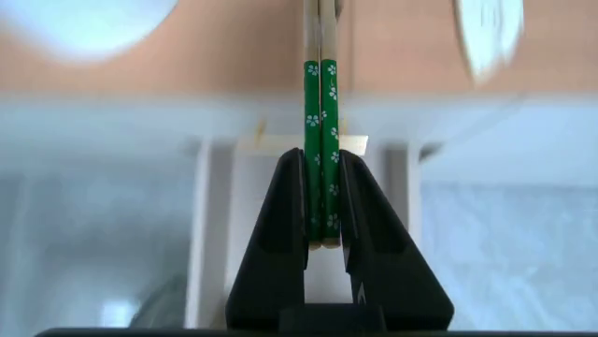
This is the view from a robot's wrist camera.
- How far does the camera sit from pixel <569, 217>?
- Looks like 953 millimetres.
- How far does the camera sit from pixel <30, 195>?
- Looks like 1121 millimetres.
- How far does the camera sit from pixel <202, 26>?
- Looks like 267 millimetres.
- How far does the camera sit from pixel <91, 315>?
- Looks like 1044 millimetres.
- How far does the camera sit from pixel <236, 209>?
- Looks like 634 millimetres.
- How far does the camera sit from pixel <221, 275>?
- Looks like 586 millimetres.
